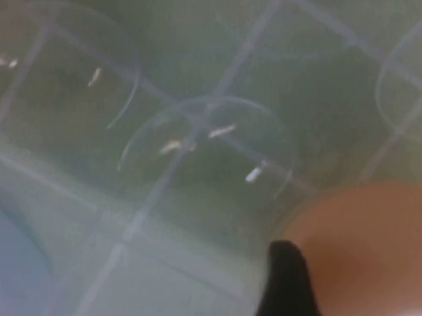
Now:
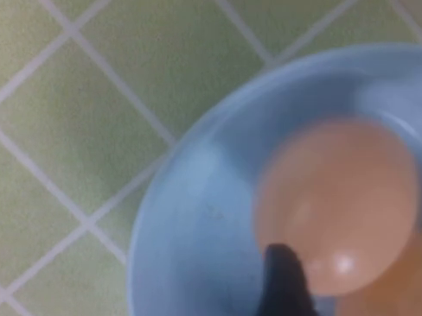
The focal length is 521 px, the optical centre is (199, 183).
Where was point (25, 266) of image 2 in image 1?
out of view
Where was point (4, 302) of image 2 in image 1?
out of view
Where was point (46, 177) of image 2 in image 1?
out of view
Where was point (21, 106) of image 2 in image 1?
out of view
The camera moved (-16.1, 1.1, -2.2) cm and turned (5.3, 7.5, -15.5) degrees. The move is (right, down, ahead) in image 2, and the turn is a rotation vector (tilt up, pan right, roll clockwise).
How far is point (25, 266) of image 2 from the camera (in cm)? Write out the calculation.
Match in image 1: out of view, so can't triangulate
Depth by eye ≈ 18.9 cm
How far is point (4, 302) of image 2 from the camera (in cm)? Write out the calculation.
Match in image 1: out of view, so can't triangulate
Depth by eye ≈ 19.2 cm
